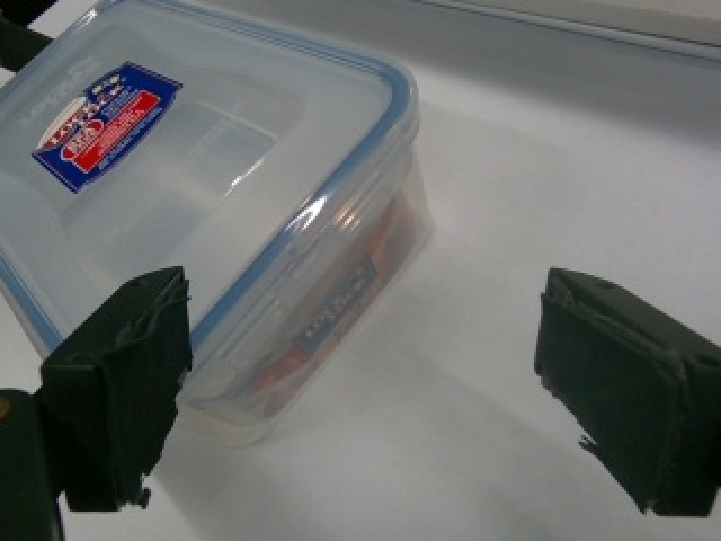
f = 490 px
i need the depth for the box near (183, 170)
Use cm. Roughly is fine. Around 14 centimeters
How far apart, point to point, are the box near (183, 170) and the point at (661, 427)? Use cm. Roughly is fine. Around 13 centimeters
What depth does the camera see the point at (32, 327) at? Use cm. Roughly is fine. Around 13 centimeters
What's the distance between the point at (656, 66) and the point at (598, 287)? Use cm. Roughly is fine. Around 16 centimeters
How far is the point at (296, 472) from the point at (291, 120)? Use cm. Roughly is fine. Around 11 centimeters
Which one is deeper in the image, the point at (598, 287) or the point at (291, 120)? The point at (291, 120)
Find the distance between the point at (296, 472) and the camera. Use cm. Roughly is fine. Around 16 centimeters
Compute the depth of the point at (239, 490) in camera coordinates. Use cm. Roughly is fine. Around 16 centimeters
